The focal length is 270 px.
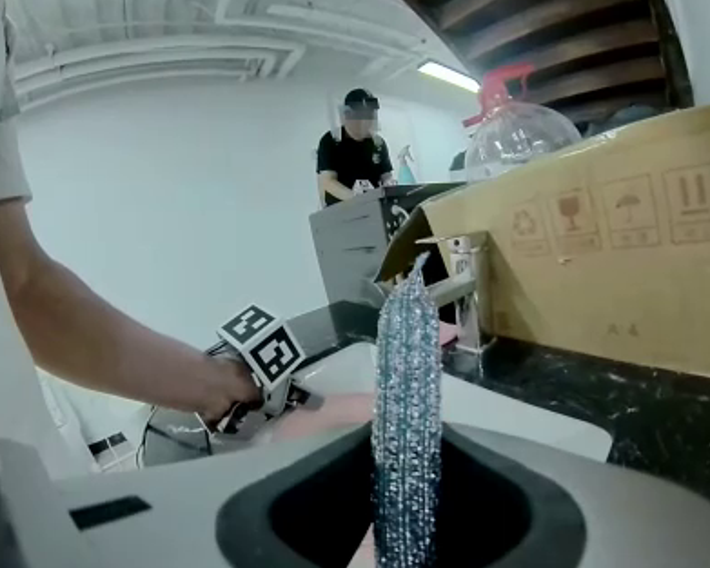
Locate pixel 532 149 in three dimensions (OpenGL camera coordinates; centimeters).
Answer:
(28.4, 22.8, -36.8)

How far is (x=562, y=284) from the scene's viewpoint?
0.268 metres

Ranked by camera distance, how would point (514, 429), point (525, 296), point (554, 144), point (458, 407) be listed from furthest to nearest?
point (554, 144), point (525, 296), point (458, 407), point (514, 429)

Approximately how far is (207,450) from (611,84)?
2384 millimetres

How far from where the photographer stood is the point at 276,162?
2274 millimetres

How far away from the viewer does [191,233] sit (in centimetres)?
202.2

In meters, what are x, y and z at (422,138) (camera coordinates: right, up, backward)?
(0.730, 1.706, -2.934)

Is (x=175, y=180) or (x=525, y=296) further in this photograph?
(x=175, y=180)

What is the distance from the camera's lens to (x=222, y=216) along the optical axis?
6.952ft

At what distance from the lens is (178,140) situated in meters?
1.891

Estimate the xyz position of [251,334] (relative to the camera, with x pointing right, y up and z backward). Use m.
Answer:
(-0.119, -0.057, -0.311)

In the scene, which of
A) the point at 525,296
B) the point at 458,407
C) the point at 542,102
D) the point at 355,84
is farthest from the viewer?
the point at 355,84

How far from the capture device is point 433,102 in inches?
116.26

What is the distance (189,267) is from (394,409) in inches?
92.28

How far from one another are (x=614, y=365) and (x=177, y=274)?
243.5 centimetres

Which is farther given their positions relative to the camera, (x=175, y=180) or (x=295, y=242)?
(x=295, y=242)

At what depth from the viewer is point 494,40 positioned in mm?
1238

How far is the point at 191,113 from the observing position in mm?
1901

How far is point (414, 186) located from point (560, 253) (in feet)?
1.886

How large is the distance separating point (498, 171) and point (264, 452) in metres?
0.514

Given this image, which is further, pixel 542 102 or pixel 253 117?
pixel 253 117

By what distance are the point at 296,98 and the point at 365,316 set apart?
244.9 cm

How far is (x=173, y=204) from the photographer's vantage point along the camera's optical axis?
1935 millimetres
